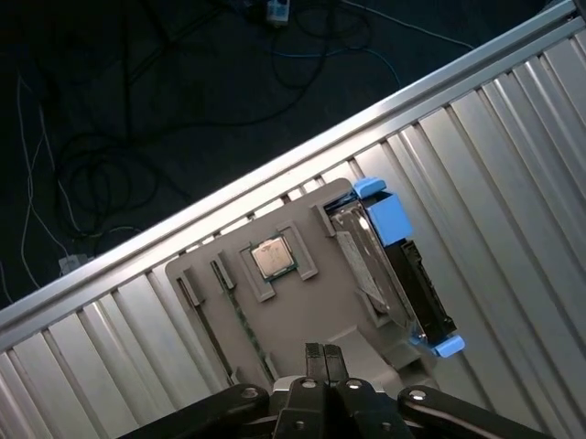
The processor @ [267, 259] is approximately 3.3 cm in width.
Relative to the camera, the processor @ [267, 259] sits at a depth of 35.2 cm.
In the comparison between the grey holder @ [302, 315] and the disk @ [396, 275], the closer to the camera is the disk.
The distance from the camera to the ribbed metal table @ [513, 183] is 38.1 cm.
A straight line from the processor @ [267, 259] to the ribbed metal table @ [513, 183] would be 27.1 cm long.
